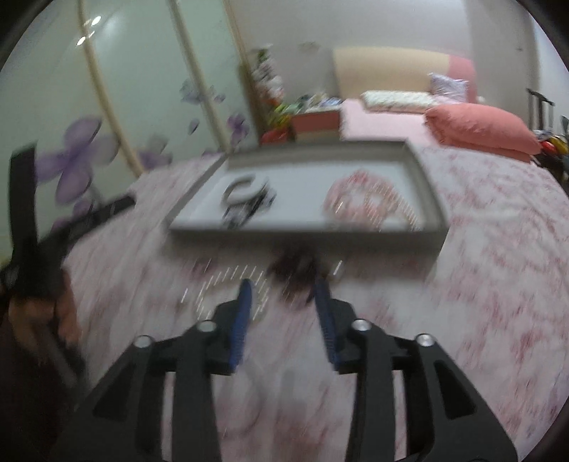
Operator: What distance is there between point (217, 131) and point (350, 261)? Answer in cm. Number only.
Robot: 164.0
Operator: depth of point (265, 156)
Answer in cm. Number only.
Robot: 36.9
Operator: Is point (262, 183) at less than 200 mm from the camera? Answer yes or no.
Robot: No
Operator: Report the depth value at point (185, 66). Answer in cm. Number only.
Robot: 107.4
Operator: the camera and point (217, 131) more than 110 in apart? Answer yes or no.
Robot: No
